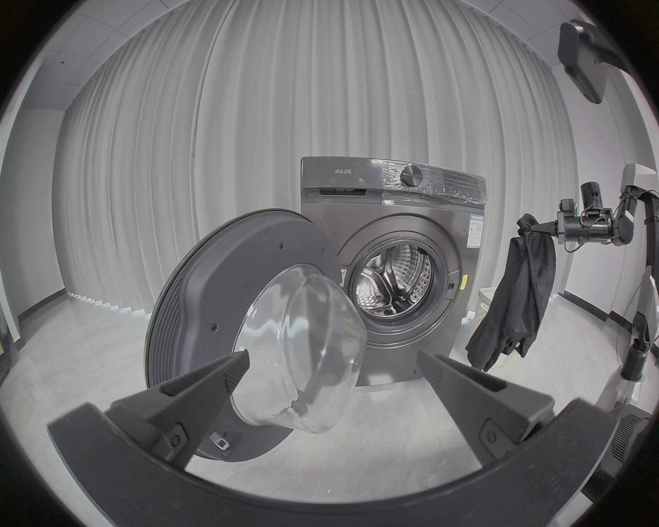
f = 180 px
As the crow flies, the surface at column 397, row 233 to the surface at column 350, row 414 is 68.6 cm.
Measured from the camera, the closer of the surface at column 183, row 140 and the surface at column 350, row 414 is the surface at column 350, row 414.
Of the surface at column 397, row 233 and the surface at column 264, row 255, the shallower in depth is the surface at column 264, row 255.
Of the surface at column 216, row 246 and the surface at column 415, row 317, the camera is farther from the surface at column 415, row 317.
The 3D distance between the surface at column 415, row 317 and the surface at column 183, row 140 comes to 144.9 cm.
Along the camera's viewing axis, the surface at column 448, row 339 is 62.0 cm out.
